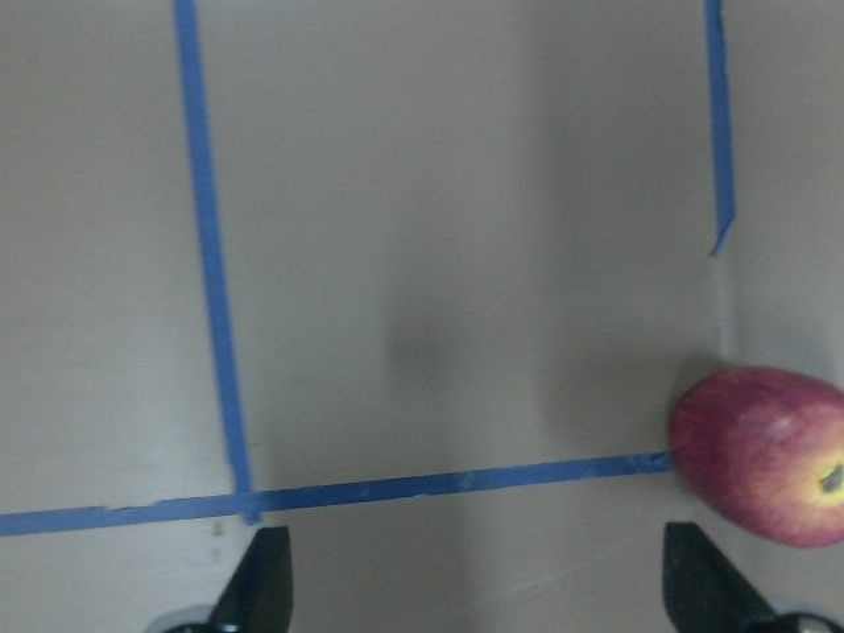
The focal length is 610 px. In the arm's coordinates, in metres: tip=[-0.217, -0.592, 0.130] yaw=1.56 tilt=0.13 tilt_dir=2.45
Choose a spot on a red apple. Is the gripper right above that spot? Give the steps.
Red apple: at (754, 431)
Going straight down, the gripper lands at: (431, 436)
Gap right in the image ≈ 0.126 m
Gap up in the image ≈ 0.008 m
Image right, in the arm's axes = (cos(yaw), sin(yaw)) = (cos(1.56), sin(1.56)) = (0.011, 1.000)
Image up, in the arm's axes = (-sin(yaw), cos(yaw)) = (-1.000, 0.011)
Move = gap right * image right + gap up * image up = 0.126 * (0.011, 1.000) + 0.008 * (-1.000, 0.011) = (-0.007, 0.126) m
Goal = tip + move = (-0.217, -0.592) + (-0.007, 0.126) = (-0.224, -0.466) m
Distance to move = sqrt((-0.007)^2 + 0.126^2) = 0.126 m
Lined up (within 0.02 m)? 0.126 >= 0.02, so no
